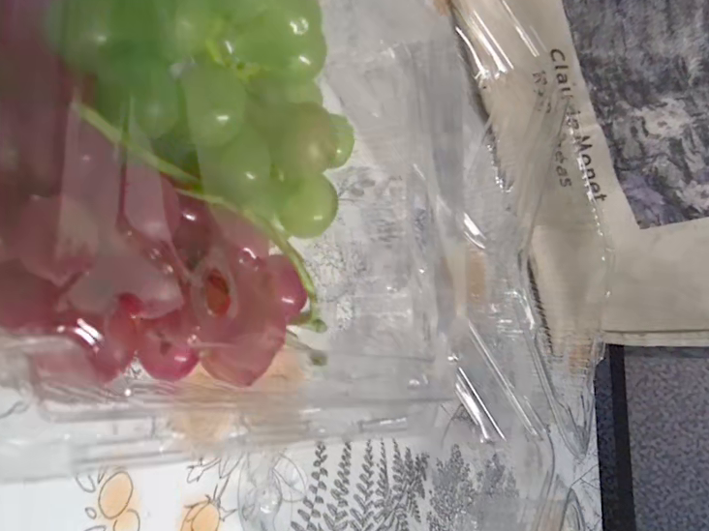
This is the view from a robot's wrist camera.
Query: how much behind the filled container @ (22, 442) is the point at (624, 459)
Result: 55.1cm
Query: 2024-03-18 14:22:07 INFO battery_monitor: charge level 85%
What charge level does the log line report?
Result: The log line reports a charge level of 85%.
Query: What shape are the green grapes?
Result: The green grapes are round to slightly oval.
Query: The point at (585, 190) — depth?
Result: 48.1cm
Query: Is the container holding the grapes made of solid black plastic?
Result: No, the container is clear, see-through plastic.
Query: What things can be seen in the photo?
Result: There are green and red grapes in a clear plastic container, a patterned surface with plant drawings, and a pale printed item with a picture and text on it.
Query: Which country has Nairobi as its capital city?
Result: Nairobi is the capital city of Kenya.
